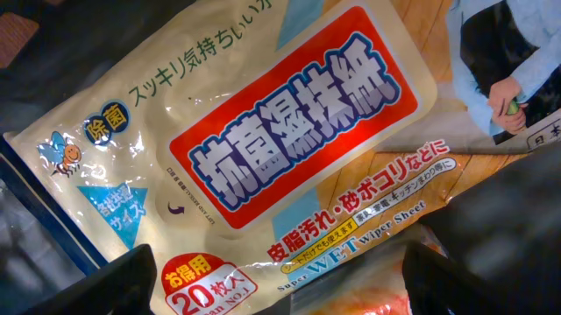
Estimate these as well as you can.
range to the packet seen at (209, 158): 11 cm
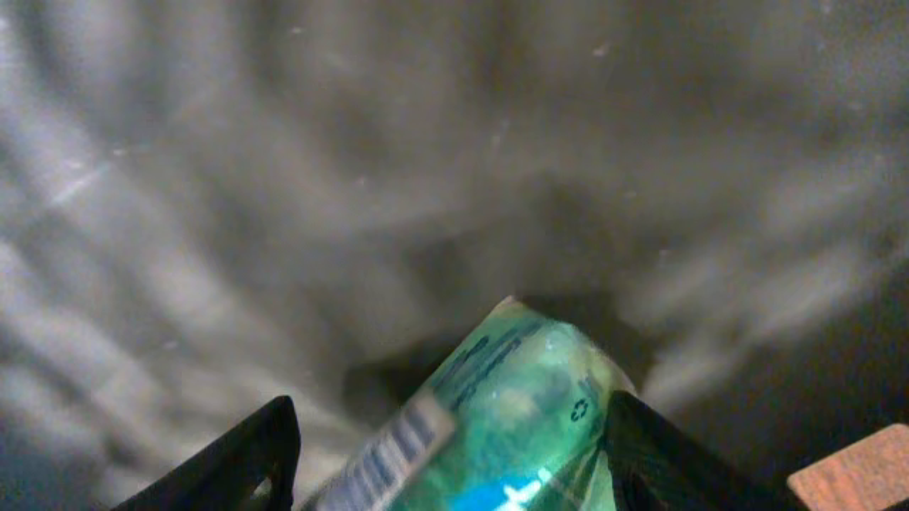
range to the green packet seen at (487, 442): 8 cm
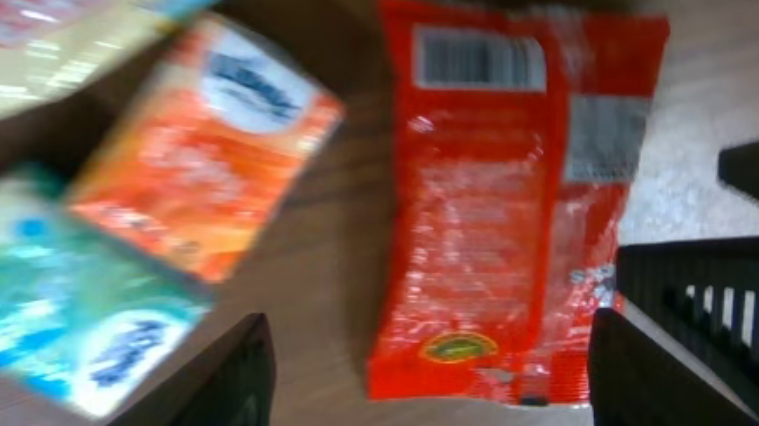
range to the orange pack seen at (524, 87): 19 cm
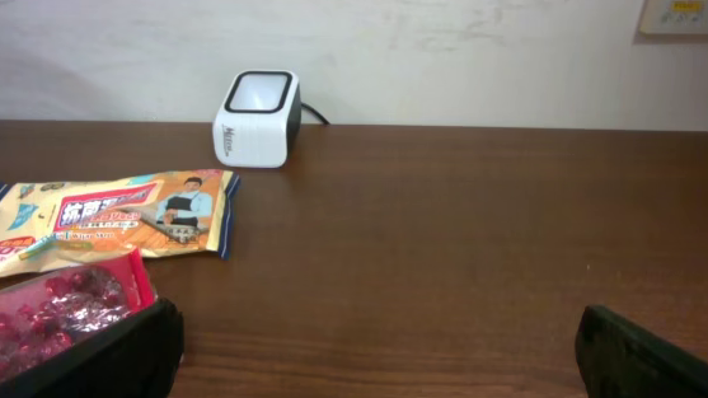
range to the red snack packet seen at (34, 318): 25 cm
